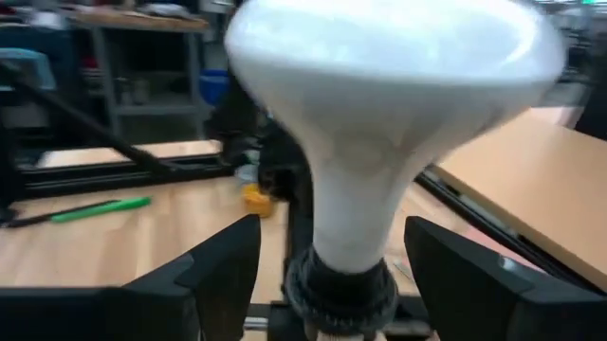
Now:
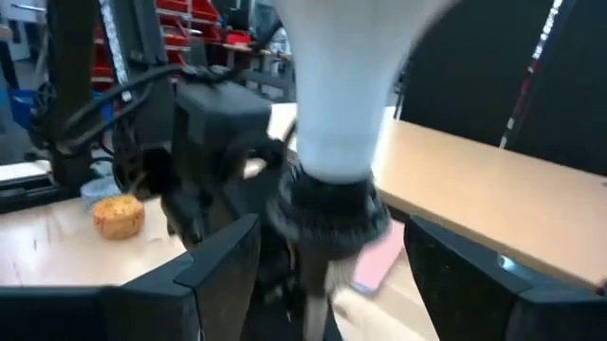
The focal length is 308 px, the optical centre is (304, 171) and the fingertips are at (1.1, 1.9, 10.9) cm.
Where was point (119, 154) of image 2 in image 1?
[262, 165]
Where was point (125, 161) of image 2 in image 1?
[264, 173]
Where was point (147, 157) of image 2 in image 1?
[278, 176]
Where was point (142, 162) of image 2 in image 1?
[274, 179]
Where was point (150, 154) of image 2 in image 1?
[280, 174]
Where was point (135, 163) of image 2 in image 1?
[270, 177]
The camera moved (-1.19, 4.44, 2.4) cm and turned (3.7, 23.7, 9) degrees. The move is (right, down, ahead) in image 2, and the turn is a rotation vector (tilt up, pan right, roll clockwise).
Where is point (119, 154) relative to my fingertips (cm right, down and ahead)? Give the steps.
Same point in image 1: (262, 165)
Lens distortion: small
Corrected for the turn = (262, 165) rotated by (-3.7, -23.7, -9) degrees = (117, 205)
Shift in y = 205 − 154 = 51 px
Pixels from centre = 205 − 171 = 34 px
Depth = (focal length × move down − pixels from centre × move ahead) / shift = (308 × 4.44 − 34 × 2.4) / 51 = (1367.52 − 81.6) / 51 = 1285.92 / 51 = 25.2 cm
Right of the camera ≈ -15.3 cm
Down from the camera ≈ -1.4 cm
Offset = (right, down, depth) − fingertips = (-15.3, -1.4, 25.2) − (1.1, 1.9, 10.9) = (-16.4, -3.3, 14.3) cm
Would closing now pinch that exact spot? no
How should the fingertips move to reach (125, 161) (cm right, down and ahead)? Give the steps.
Same point in image 1: (264, 173)
Lens distortion: small
Corrected for the turn = (264, 173) rotated by (-3.7, -23.7, -9) degrees = (121, 214)
Shift in y = 214 − 161 = 53 px
Pixels from centre = 214 − 171 = 43 px
Depth = (focal length × move down − pixels from centre × move ahead) / shift = (308 × 4.44 − 43 × 2.4) / 53 = (1367.52 − 103.2) / 53 = 1264.32 / 53 = 23.9 cm
Right of the camera ≈ -14.0 cm
Down from the camera ≈ -0.8 cm
Offset = (right, down, depth) − fingertips = (-14.0, -0.8, 23.9) − (1.1, 1.9, 10.9) = (-15.1, -2.7, 13.0) cm
Would closing now pinch that exact spot? no
